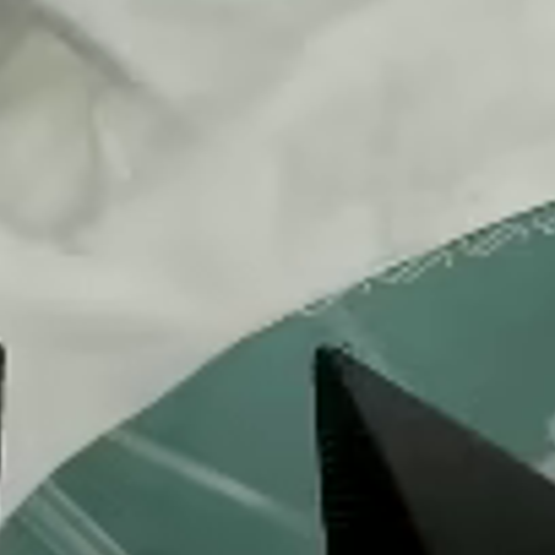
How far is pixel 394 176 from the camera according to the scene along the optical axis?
0.340m

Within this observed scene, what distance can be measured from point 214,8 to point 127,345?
8.0 centimetres

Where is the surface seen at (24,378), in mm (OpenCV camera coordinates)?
(-54, 22, 279)

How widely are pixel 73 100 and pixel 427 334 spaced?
167 millimetres

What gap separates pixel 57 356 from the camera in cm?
28.3

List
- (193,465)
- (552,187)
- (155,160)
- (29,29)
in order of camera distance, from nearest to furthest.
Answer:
(29,29)
(155,160)
(193,465)
(552,187)

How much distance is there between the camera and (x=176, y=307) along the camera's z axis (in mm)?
303

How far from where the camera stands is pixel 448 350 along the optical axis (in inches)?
15.78

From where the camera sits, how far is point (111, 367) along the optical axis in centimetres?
29.7

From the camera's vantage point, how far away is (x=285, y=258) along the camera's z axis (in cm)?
32.3

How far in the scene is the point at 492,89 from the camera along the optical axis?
0.352 metres

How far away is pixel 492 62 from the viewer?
34.6 cm

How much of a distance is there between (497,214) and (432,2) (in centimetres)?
8.7

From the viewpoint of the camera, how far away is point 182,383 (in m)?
0.317

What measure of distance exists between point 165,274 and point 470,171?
4.26 inches

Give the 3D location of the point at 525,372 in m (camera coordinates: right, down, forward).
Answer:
(0.081, 0.031, 0.443)

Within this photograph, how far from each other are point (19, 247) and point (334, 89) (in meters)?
0.088

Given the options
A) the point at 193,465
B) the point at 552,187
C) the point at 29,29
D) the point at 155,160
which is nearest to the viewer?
the point at 29,29

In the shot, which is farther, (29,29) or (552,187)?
(552,187)

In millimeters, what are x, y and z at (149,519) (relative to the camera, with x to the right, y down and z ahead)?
(-32, 61, 333)

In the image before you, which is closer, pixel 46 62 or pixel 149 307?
pixel 46 62

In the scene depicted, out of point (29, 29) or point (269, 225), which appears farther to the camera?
point (269, 225)

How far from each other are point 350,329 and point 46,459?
0.099 m
